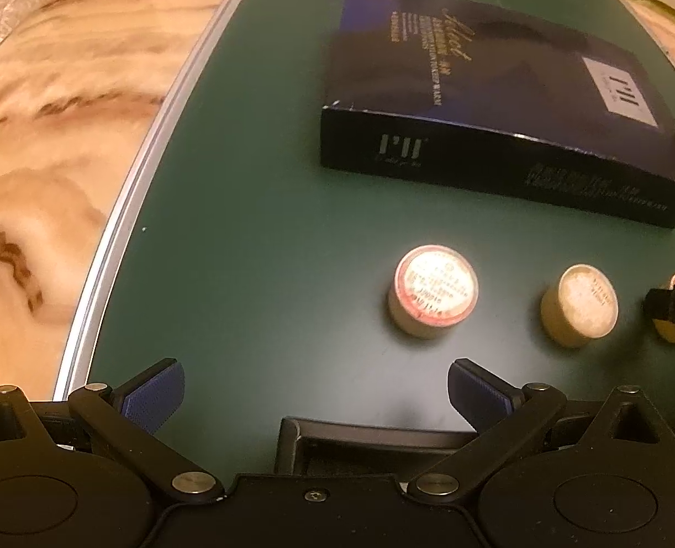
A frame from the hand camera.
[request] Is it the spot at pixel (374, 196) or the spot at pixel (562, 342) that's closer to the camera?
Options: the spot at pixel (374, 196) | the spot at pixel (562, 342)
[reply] the spot at pixel (562, 342)
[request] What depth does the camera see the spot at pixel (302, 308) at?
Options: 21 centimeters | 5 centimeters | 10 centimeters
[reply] 21 centimeters
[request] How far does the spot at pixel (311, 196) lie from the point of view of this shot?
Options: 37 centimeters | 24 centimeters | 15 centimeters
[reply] 24 centimeters
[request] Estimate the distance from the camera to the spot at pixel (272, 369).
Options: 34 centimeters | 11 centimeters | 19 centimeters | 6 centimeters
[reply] 19 centimeters
